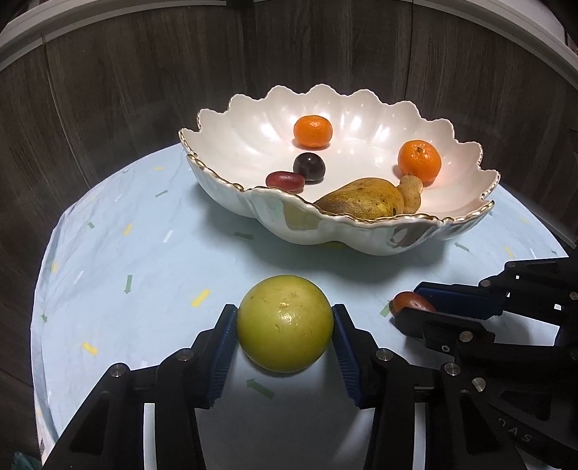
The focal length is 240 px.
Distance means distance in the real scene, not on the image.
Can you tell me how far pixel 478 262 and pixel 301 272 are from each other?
0.154 meters

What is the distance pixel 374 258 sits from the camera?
0.161m

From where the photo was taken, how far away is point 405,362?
6.8 centimetres

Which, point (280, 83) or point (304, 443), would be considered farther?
point (280, 83)

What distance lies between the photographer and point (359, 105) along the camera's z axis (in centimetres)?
28.0

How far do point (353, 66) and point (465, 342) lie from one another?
49.3 cm

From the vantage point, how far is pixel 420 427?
7.9cm

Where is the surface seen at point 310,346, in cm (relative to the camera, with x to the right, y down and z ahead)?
(0.9, 4.6, 9.0)

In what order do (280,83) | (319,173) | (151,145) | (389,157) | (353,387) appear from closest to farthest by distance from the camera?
(353,387), (319,173), (389,157), (151,145), (280,83)

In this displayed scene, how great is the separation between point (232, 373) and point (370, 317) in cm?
8.6

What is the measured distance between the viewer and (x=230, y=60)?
434mm

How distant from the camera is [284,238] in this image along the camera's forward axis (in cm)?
13.6

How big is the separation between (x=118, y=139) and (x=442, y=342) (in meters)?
0.468

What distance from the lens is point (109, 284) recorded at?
141 millimetres

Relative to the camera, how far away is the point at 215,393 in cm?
6.7

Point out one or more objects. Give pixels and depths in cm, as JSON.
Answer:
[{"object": "dark wood-grain wall", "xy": [132, 83], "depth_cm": 27.2}, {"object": "round yellow-green fruit", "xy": [285, 329], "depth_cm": 8.8}]

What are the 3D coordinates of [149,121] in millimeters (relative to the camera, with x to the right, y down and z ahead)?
(-249, -209, 339)

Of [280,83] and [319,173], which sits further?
[280,83]
